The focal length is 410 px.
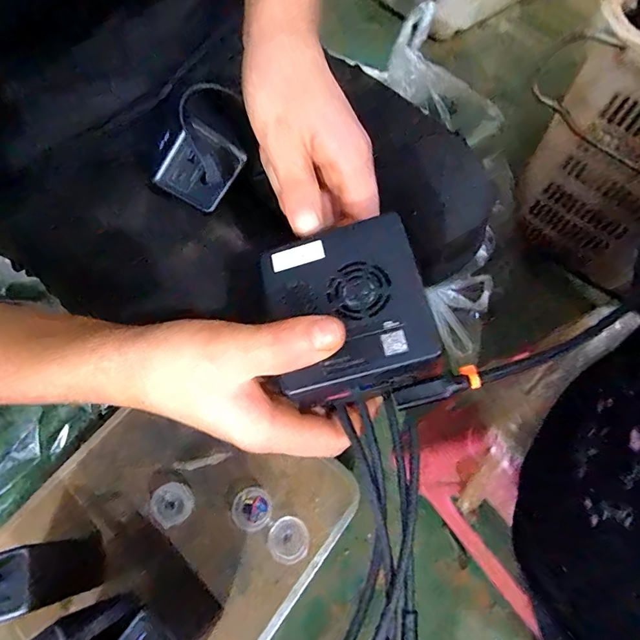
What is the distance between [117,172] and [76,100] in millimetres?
55

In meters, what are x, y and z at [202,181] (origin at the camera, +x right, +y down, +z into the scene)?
(-0.083, -0.097, 0.286)

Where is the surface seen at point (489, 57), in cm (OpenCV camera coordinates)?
(42.2, -65.1, 100.7)

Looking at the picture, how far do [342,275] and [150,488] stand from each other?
408 millimetres

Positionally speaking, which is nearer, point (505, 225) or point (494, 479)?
point (494, 479)

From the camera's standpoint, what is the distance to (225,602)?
416mm

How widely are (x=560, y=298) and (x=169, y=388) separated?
2.427ft

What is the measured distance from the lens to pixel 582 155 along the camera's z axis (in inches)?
21.35

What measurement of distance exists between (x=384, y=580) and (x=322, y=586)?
1.307 feet

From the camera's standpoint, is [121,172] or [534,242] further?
[534,242]

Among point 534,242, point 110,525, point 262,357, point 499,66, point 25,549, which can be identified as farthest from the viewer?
point 499,66

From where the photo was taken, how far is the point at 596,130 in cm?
51.0

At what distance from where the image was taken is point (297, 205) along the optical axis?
209mm

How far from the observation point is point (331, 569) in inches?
20.67

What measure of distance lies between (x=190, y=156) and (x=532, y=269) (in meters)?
0.672

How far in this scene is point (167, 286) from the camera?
0.379 metres

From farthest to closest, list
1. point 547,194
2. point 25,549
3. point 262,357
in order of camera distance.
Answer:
point 547,194 → point 25,549 → point 262,357

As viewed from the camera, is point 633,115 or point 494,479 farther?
point 633,115

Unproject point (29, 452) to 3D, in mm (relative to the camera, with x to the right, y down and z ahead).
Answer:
(-370, 168, 516)

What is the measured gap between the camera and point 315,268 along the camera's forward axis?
19.5 centimetres

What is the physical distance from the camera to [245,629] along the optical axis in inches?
16.15

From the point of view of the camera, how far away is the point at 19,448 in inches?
20.28

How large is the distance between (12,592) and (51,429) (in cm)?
27.0
